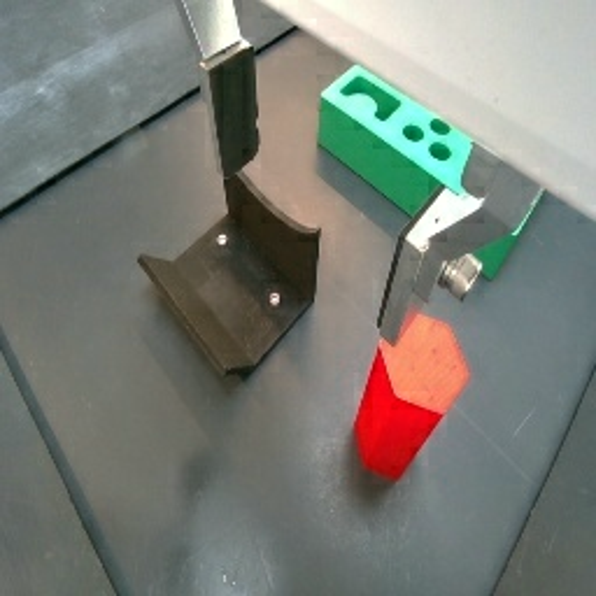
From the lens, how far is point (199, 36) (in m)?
0.13

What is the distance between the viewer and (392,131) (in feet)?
1.24

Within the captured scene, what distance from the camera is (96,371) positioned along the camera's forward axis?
31.3 cm

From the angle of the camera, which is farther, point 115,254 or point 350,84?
point 350,84

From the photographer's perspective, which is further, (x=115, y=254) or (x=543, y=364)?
(x=115, y=254)

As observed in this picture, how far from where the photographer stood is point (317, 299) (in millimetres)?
347

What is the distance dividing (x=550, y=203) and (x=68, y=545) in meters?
0.51

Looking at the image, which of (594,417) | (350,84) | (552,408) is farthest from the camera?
(350,84)

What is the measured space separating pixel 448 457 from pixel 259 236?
21.7cm

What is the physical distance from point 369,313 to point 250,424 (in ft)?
0.44

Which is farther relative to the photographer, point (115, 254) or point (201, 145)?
point (201, 145)

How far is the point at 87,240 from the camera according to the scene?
0.38m

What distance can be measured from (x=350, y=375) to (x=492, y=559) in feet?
0.46

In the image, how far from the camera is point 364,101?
1.316 ft

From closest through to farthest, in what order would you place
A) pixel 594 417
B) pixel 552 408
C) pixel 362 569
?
1. pixel 362 569
2. pixel 594 417
3. pixel 552 408

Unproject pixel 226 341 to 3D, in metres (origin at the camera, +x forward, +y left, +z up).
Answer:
(0.308, 0.054, -0.028)

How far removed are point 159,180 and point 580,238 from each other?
1.521 feet

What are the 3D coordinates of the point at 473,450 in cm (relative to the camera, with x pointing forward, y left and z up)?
(28.6, -14.5, -9.1)

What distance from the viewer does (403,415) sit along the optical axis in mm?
207

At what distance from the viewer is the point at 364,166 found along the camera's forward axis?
1.339 ft

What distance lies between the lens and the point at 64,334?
0.33 meters

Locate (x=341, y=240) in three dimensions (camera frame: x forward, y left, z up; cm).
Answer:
(37.8, -5.2, 4.4)

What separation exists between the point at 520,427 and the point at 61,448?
36.9 centimetres
